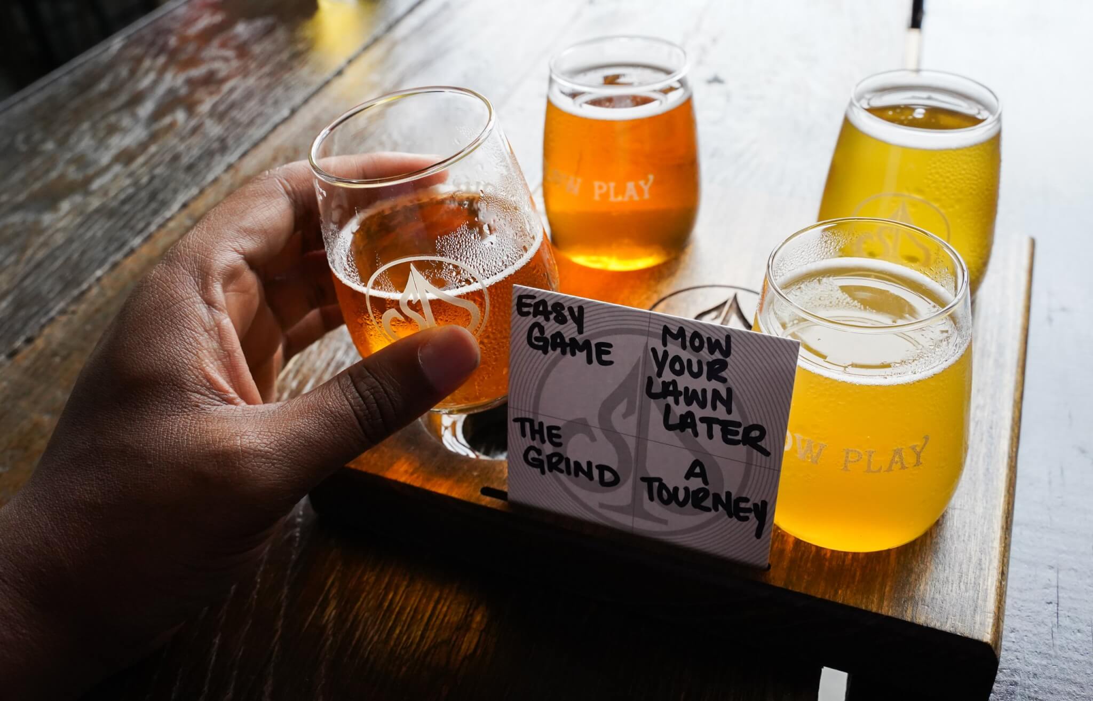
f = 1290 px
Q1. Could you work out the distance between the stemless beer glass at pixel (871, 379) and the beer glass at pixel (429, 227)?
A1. 131 mm.

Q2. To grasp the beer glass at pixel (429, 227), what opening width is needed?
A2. 60 mm.

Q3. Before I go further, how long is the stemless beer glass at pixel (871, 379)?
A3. 84 mm.

